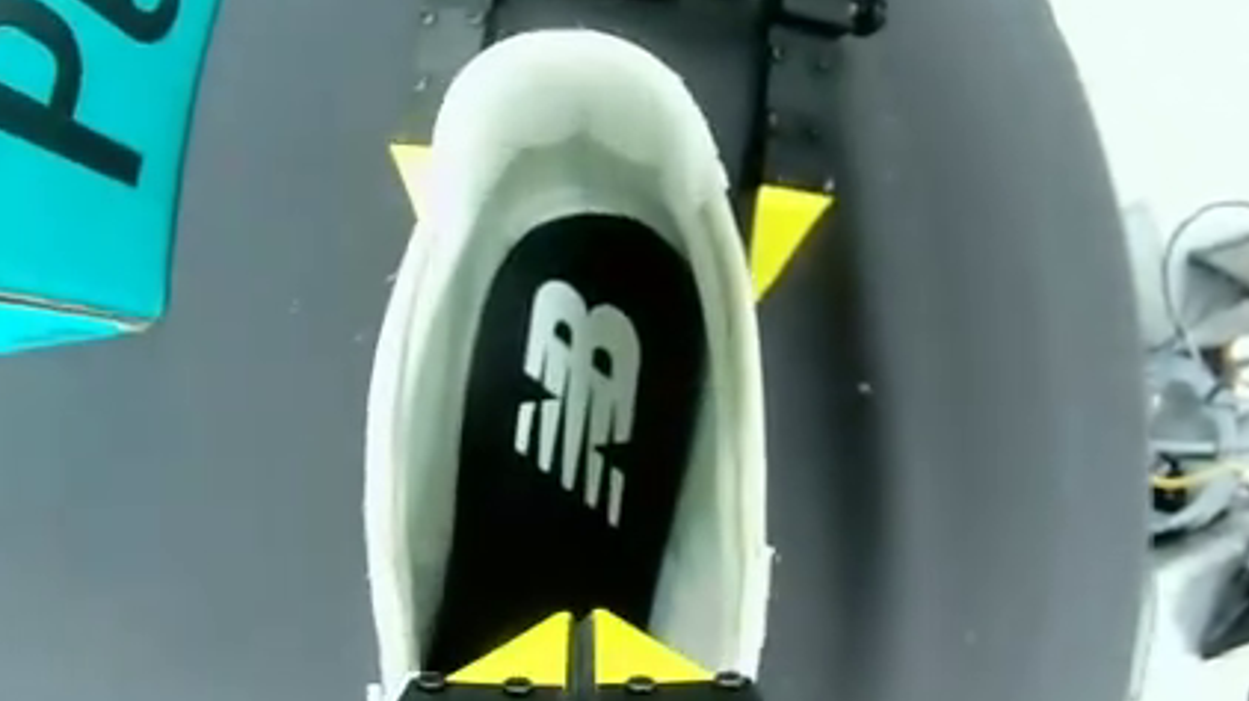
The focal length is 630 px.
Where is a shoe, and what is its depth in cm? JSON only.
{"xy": [563, 459], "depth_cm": 16.0}
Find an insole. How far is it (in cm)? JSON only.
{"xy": [590, 347], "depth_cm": 16.0}
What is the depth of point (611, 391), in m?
0.160
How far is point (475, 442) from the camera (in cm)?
15.7
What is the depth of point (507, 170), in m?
0.115
